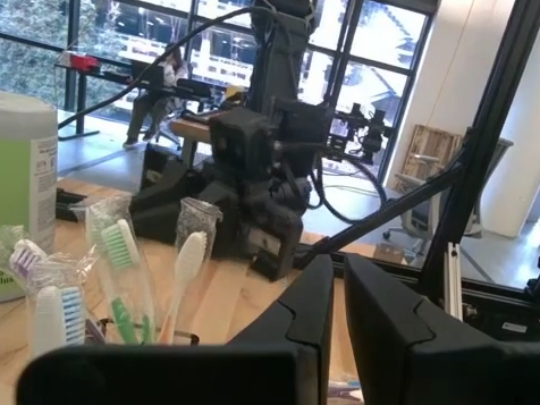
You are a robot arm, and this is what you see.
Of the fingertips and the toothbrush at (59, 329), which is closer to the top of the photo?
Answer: The fingertips.
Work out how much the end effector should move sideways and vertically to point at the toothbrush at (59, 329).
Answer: Left by 111 mm, down by 43 mm.
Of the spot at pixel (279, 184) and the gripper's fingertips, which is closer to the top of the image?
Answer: The spot at pixel (279, 184).
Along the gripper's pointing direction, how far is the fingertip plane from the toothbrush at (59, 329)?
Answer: 24 mm.
